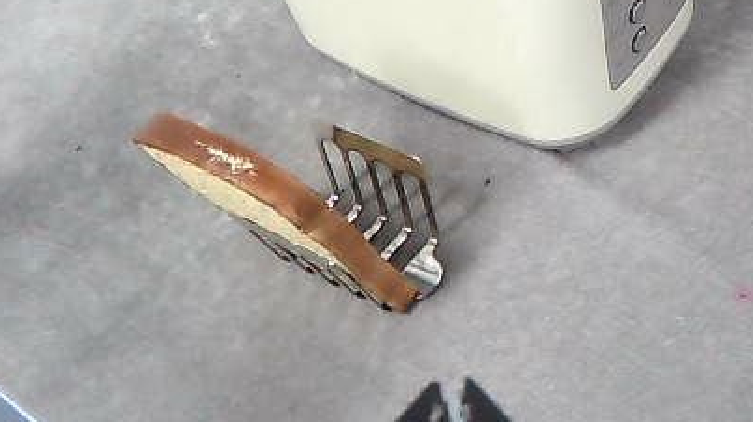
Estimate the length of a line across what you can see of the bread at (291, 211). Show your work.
Actual size: about 15.7 cm
Edge pixels: (146, 124), (412, 284)
Size in the image = sqrt((412 - 146)^2 + (284 - 124)^2) = 310 px
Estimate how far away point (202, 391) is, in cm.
46.2
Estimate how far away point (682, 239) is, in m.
0.44
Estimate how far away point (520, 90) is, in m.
0.44
